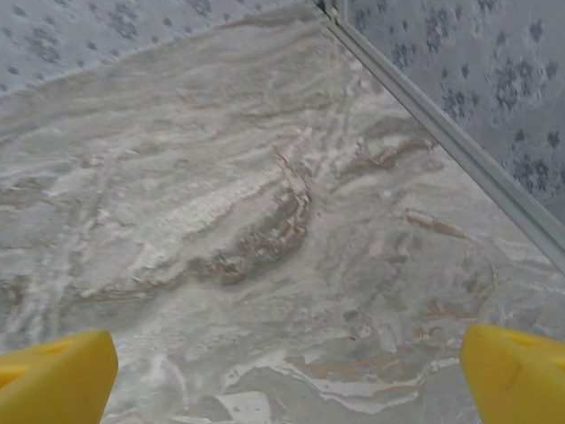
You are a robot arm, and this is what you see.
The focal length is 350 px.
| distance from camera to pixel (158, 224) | 31.4 cm |
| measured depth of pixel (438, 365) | 21.5 cm |
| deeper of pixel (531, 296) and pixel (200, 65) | Pixel (200, 65) |
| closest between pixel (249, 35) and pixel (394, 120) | Pixel (394, 120) |
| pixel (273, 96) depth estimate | 40.1 cm |
